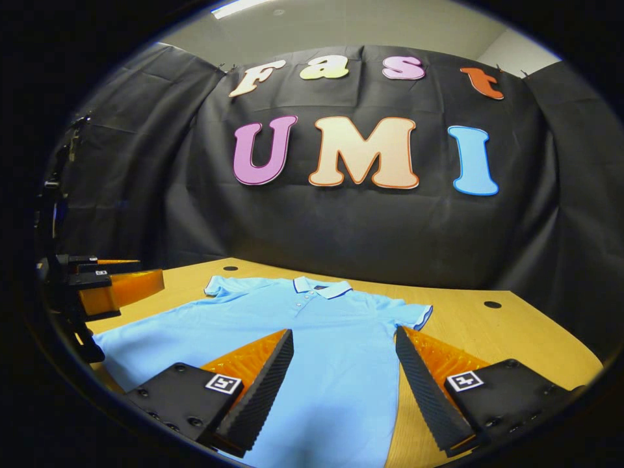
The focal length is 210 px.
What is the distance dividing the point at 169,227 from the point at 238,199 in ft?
1.452

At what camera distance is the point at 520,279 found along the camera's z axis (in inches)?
16.95

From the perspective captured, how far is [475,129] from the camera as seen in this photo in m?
0.470

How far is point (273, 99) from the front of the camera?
73.2cm

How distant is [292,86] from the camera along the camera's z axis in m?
0.713

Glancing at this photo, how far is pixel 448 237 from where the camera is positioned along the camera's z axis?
1.770ft

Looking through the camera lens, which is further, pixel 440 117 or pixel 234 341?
pixel 440 117

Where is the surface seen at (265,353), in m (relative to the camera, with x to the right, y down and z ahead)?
(-0.030, 0.076, 0.099)

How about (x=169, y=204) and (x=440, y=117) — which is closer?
(x=440, y=117)

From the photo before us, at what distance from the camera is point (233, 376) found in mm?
73

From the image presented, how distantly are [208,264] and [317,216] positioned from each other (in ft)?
1.519

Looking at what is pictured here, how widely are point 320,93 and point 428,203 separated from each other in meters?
0.664

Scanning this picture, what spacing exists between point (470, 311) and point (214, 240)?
3.119 ft

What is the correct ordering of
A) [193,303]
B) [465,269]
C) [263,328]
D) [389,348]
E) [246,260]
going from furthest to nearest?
[246,260], [465,269], [193,303], [263,328], [389,348]

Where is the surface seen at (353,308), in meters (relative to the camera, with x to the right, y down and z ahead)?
(0.090, 0.190, 0.433)

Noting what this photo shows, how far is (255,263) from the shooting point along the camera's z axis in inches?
30.97

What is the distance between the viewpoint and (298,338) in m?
0.311
